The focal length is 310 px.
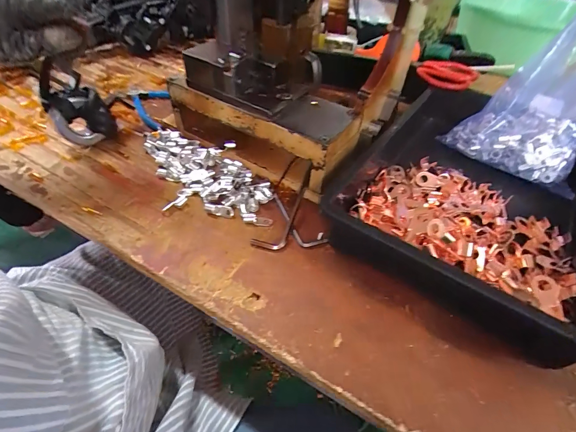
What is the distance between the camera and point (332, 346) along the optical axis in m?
0.259

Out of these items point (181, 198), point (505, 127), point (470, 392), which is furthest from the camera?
point (505, 127)

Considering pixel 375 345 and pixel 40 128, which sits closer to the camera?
pixel 375 345

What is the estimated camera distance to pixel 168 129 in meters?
0.457

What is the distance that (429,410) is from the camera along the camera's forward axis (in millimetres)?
230

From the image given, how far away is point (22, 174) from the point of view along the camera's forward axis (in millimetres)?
390

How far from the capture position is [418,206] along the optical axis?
355mm

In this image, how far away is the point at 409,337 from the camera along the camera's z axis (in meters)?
0.270

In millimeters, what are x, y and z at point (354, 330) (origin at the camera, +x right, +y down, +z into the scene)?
(59, 101, 272)

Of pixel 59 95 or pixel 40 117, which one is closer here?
pixel 59 95

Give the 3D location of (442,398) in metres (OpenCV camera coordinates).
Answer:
(0.118, 0.139, 0.236)

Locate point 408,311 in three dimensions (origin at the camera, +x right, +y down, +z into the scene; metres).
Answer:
(0.112, 0.088, 0.286)

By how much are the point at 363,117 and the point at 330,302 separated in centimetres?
23.2

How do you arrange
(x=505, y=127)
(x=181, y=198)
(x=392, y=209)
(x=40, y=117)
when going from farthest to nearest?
(x=40, y=117)
(x=505, y=127)
(x=181, y=198)
(x=392, y=209)

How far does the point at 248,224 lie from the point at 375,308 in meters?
0.162

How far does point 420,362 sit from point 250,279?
0.164 metres

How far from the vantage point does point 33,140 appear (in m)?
0.438

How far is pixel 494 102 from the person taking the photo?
41.6 cm

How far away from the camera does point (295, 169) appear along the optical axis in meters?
0.417

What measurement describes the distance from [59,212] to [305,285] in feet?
0.963

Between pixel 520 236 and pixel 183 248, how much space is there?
373 millimetres

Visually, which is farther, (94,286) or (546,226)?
(94,286)

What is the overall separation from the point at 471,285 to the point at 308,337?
0.445 ft
